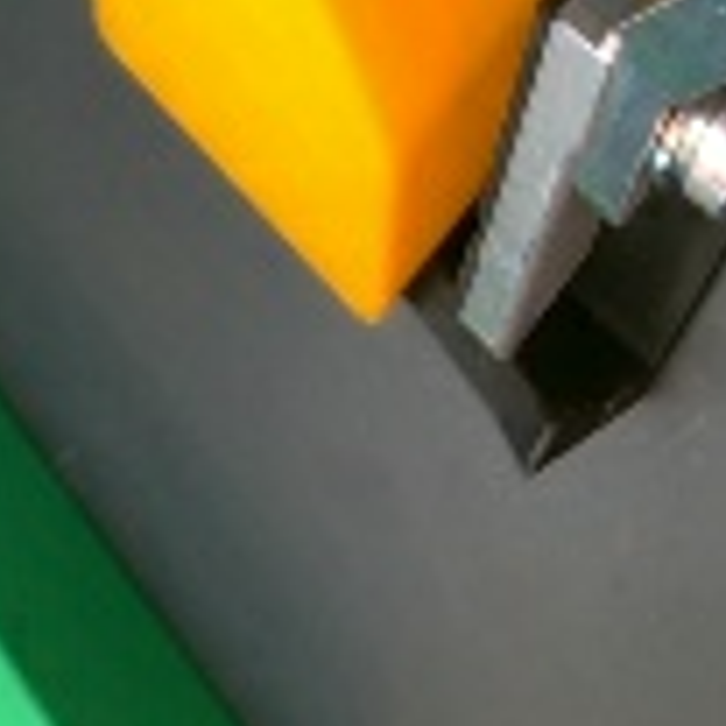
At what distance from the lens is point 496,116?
0.512ft

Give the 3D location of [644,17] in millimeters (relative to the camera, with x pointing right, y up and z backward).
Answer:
(26, 24, -106)

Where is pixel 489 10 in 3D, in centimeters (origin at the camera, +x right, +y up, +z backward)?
(1.6, 3.4, -14.5)

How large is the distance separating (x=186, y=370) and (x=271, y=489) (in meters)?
0.030

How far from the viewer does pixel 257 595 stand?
256 mm

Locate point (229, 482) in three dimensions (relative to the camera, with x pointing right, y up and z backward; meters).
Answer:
(-0.031, -0.021, -0.258)

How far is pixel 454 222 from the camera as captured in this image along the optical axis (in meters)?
0.177

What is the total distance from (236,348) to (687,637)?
10.3cm

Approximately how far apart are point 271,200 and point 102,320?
11.4cm

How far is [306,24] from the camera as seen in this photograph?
13.4 centimetres

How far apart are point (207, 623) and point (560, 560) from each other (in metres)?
0.083

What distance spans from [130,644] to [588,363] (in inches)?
4.76

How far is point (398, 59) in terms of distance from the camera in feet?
0.451

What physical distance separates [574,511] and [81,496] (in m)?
0.121

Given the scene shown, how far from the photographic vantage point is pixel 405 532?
241 millimetres

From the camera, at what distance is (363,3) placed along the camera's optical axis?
134 mm

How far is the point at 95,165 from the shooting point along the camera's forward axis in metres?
0.268

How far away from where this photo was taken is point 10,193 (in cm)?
27.9
